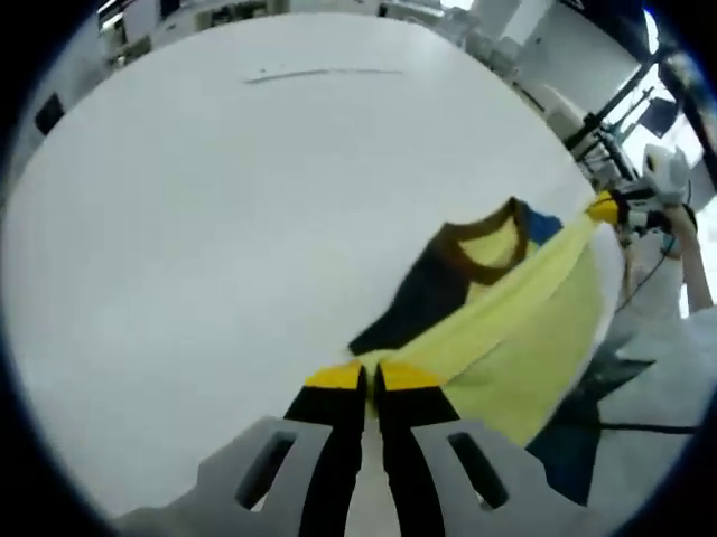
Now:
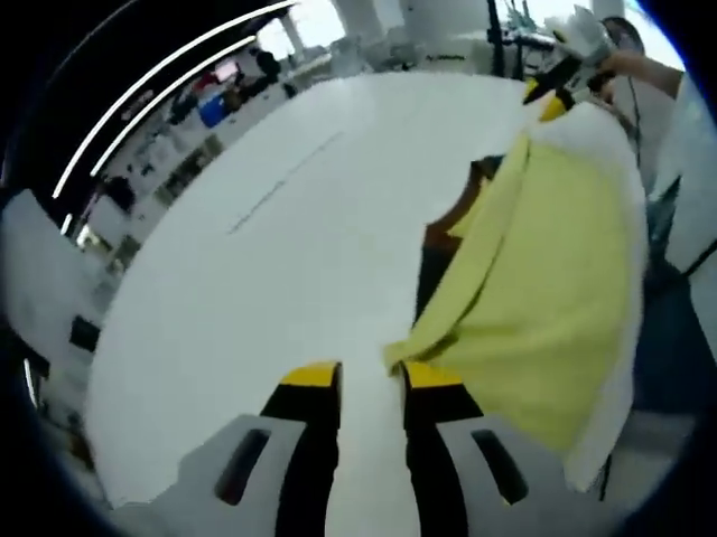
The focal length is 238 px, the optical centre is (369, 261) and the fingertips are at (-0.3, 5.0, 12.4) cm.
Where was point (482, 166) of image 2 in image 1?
[517, 206]
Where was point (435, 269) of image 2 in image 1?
[430, 275]
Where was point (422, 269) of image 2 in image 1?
[417, 264]
